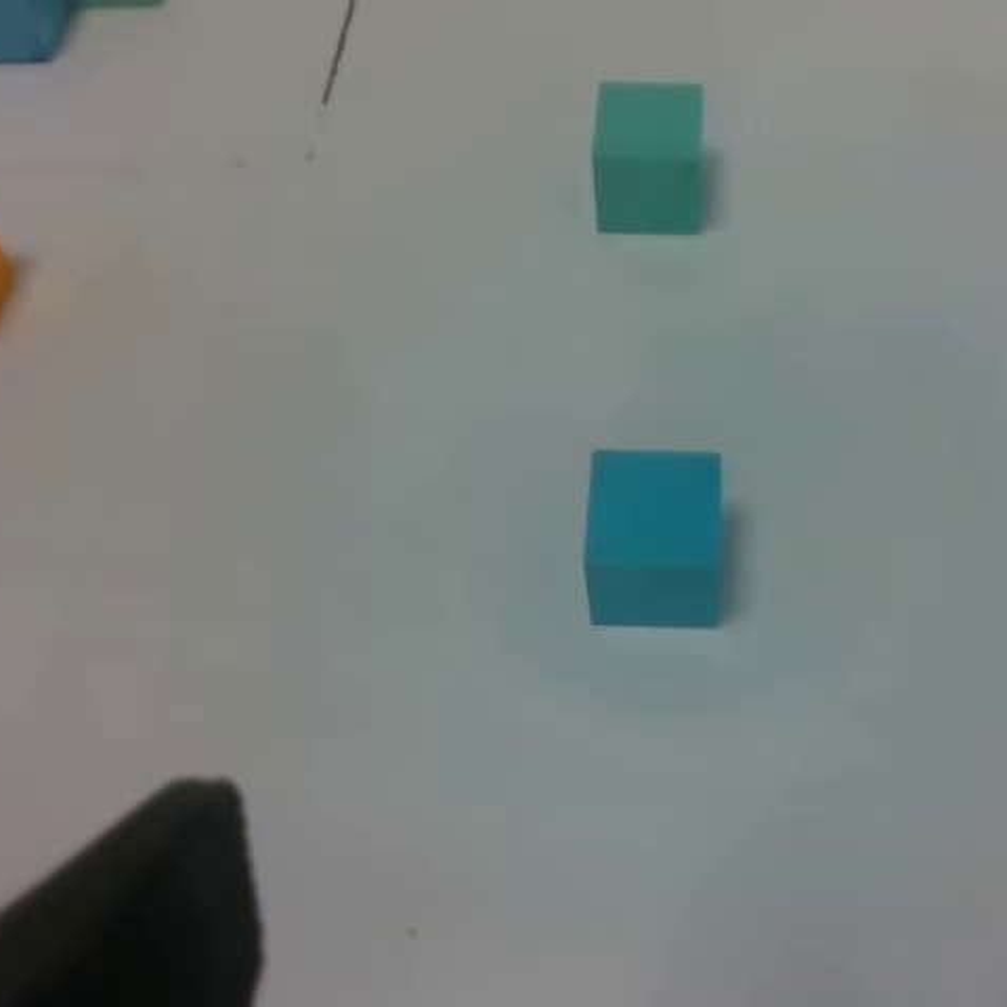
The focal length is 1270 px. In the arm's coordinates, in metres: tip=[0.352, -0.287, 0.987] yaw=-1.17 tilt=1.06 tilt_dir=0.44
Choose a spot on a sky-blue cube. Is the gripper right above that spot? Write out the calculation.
Sky-blue cube: at (655, 538)
Where the gripper would land: below the picture
Error right in the picture: about -0.004 m
Error up in the picture: about 0.173 m
Picture right, in the arm's axes = (cos(yaw), sin(yaw)) = (cos(-1.17), sin(-1.17)) = (0.390, -0.921)
Picture up, in the arm's axes = (-sin(yaw), cos(yaw)) = (0.921, 0.390)
Move = error right * picture right + error up * picture up = -0.004 * (0.390, -0.921) + 0.173 * (0.921, 0.390) = (0.158, 0.071) m
Goal = tip + move = (0.352, -0.287) + (0.158, 0.071) = (0.510, -0.216) m
Length of the move = sqrt(0.158^2 + 0.071^2) = 0.173 m
Lined up (within 0.02 m)? 0.173 >= 0.02, so no
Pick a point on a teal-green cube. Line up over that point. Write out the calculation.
Teal-green cube: at (649, 156)
Where the gripper would land: below the picture
Error right in the picture: about -0.002 m
Error up in the picture: about 0.344 m
Picture right, in the arm's axes = (cos(yaw), sin(yaw)) = (cos(-1.17), sin(-1.17)) = (0.390, -0.921)
Picture up, in the arm's axes = (-sin(yaw), cos(yaw)) = (0.921, 0.390)
Move = error right * picture right + error up * picture up = -0.002 * (0.390, -0.921) + 0.344 * (0.921, 0.390) = (0.316, 0.136) m
Goal = tip + move = (0.352, -0.287) + (0.316, 0.136) = (0.668, -0.151) m
Length of the move = sqrt(0.316^2 + 0.136^2) = 0.344 m
Lined up to begin with (within 0.02 m)? 0.344 >= 0.02, so no
